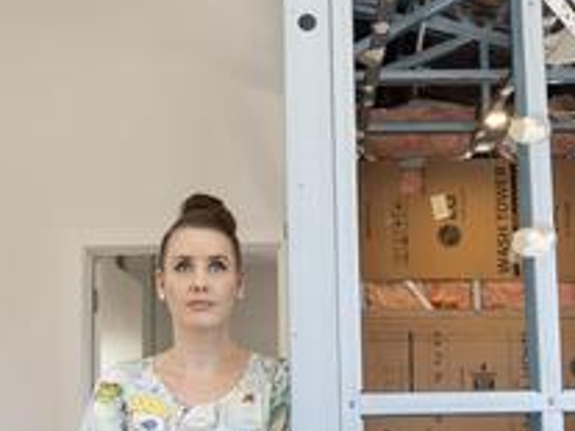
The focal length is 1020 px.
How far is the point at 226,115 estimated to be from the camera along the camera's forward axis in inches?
163

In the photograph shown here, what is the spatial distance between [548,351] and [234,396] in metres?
0.53

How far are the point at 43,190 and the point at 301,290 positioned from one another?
3.10 m

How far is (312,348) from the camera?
1.22 m

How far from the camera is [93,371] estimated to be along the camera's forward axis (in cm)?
414

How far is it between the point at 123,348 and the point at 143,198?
1.59m

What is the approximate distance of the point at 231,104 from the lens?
4157 millimetres

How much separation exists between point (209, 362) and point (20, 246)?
2.67 meters

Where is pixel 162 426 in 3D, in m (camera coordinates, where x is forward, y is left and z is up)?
(1.56, 0.19, -0.33)

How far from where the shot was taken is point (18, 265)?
4097 mm

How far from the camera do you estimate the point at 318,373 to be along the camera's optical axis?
1.21m

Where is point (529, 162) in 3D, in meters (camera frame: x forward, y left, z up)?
(1.29, -0.31, 0.07)

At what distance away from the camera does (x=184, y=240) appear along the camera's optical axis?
64.0 inches

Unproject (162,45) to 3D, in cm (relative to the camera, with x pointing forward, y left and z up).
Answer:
(422, 51, 68)

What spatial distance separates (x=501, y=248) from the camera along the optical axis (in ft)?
15.2

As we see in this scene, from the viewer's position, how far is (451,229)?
4637 millimetres
